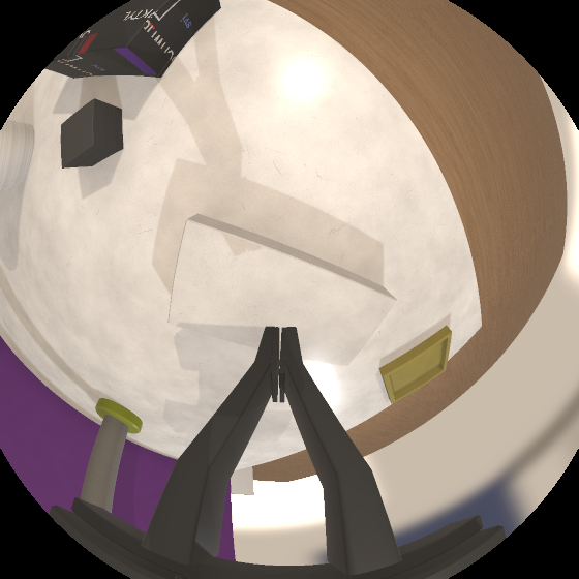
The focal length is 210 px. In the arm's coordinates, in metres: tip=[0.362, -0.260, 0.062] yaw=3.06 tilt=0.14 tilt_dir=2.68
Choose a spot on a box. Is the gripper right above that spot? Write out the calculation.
Box: at (272, 292)
Going straight down, the gripper lands at: (276, 311)
Error right in the image ≈ -0.002 m
Error up in the image ≈ 0.014 m
Image right, in the arm's axes = (cos(yaw), sin(yaw)) = (cos(3.06), sin(3.06)) = (-0.997, 0.082)
Image up, in the arm's axes = (-sin(yaw), cos(yaw)) = (-0.082, -0.997)
Move = error right × image right + error up × image up = -0.002 × (-0.997, 0.082) + 0.014 × (-0.082, -0.997) = (0.001, -0.014) m
Target = tip + move = (0.362, -0.260) + (0.001, -0.014) = (0.363, -0.274) m
Distance to move = √(0.001² + (-0.014)²) = 0.014 m
Lined up (within 0.02 m)? 0.014 < 0.02, so yes
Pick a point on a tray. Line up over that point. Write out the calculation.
Tray: at (419, 367)
Going straight down, the gripper lands at: (276, 311)
Error right in the image ≈ 0.194 m
Error up in the image ≈ -0.126 m
Image right, in the arm's axes = (cos(yaw), sin(yaw)) = (cos(3.06), sin(3.06)) = (-0.997, 0.082)
Image up, in the arm's axes = (-sin(yaw), cos(yaw)) = (-0.082, -0.997)
Move = error right × image right + error up × image up = 0.194 × (-0.997, 0.082) + (-0.126) × (-0.082, -0.997) = (-0.183, 0.142) m
Target = tip + move = (0.362, -0.260) + (-0.183, 0.142) = (0.179, -0.118) m
Distance to move = √((-0.183)² + 0.142²) = 0.232 m
Lined up before moving (within 0.02 m)? 0.232 ≥ 0.02, so no
